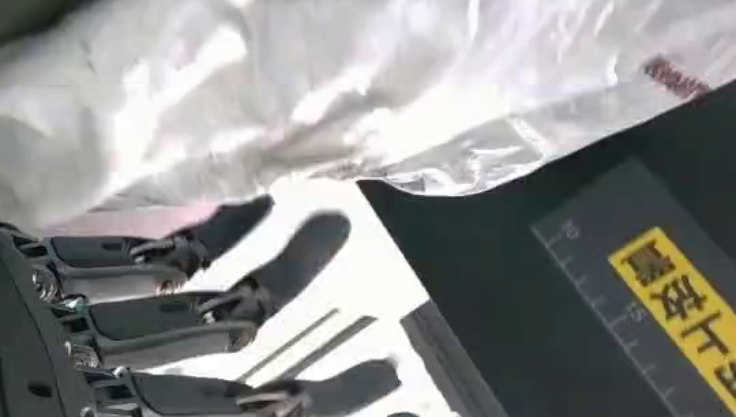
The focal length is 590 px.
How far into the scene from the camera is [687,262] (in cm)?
22.5

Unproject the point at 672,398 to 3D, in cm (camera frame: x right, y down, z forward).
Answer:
(10.6, 6.7, 21.9)

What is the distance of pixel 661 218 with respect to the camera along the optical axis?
0.231 metres

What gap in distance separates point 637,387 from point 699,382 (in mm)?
19

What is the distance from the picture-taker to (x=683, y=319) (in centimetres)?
22.3

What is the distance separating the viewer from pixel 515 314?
248mm

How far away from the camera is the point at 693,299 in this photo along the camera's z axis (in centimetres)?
22.2

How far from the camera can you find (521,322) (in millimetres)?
246

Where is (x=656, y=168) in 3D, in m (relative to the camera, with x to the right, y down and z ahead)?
(0.107, -0.015, 0.235)

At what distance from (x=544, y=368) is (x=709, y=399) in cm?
5.4

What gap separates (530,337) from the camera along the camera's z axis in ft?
0.799

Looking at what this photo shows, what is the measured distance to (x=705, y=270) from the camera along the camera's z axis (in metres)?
0.223

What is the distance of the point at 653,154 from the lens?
0.236 metres

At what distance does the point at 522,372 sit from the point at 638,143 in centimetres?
9.9

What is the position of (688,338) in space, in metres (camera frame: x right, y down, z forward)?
(0.112, 0.046, 0.221)
